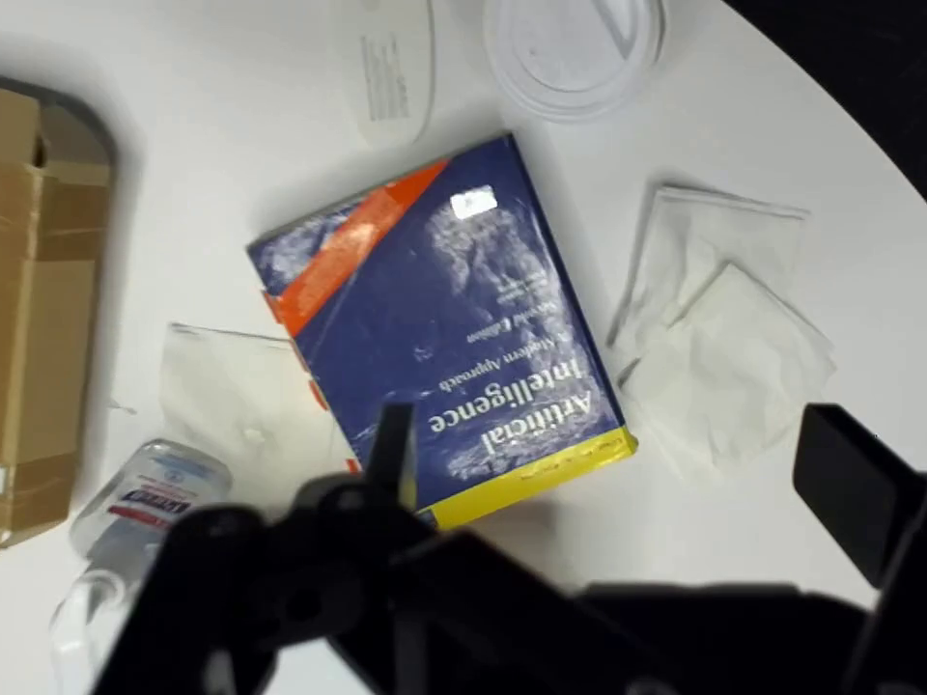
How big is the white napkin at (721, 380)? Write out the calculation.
Actual size: about 13.5 cm
Edge pixels: (662, 451), (785, 305)
Size in the image = sqrt((785 - 662)^2 + (451 - 305)^2) = 191 px
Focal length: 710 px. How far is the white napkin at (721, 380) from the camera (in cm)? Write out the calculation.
Distance = focal length * actual size / size in the image = 710 * 13.5 / 191 = 50.2 cm
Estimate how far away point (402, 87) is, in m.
0.464
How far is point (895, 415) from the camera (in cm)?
52.6
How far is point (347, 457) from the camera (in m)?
0.521
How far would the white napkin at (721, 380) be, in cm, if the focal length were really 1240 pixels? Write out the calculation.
Distance = focal length * actual size / size in the image = 1240 * 13.5 / 191 = 87.6 cm
